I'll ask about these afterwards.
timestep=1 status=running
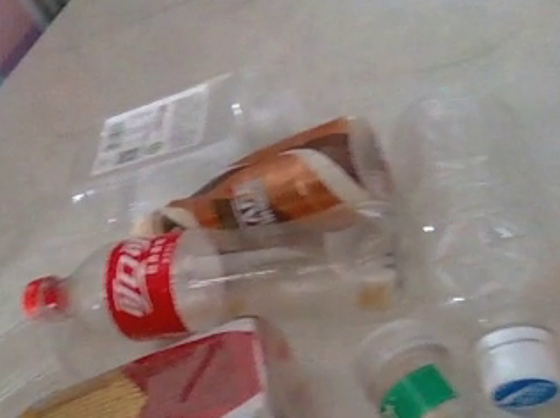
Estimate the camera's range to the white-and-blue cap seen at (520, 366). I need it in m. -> 0.281 metres
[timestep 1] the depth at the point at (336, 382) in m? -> 0.356 metres
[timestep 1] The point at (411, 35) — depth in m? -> 0.513 metres
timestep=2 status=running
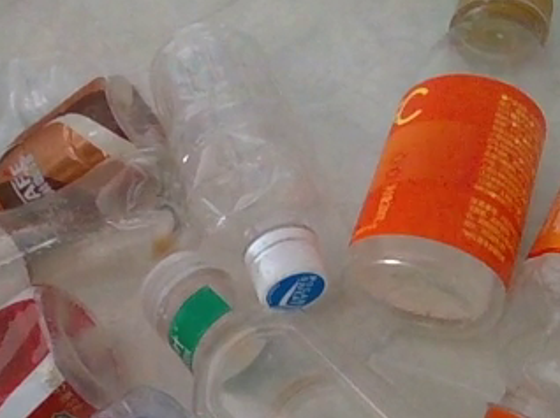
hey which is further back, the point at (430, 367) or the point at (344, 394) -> the point at (430, 367)
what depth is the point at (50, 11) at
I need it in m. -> 0.567 metres
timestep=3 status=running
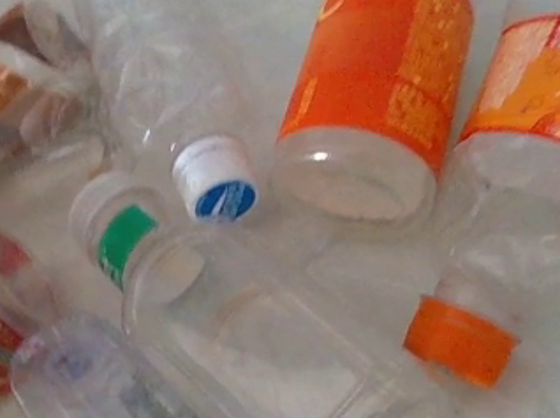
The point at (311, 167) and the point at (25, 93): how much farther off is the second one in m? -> 0.093 metres
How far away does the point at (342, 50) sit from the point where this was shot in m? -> 0.248 metres
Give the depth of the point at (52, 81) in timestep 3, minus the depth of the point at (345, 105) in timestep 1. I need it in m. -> -0.157 metres
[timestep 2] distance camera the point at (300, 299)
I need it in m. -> 0.288 metres
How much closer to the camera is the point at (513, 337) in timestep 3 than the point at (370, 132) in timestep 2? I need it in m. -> 0.141 metres
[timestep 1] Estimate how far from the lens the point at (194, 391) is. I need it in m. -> 0.305 metres
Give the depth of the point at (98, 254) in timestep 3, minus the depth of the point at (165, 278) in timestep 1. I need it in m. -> -0.098 metres
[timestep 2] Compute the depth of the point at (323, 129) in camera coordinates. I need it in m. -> 0.372 metres
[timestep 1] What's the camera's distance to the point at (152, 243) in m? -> 0.385 metres
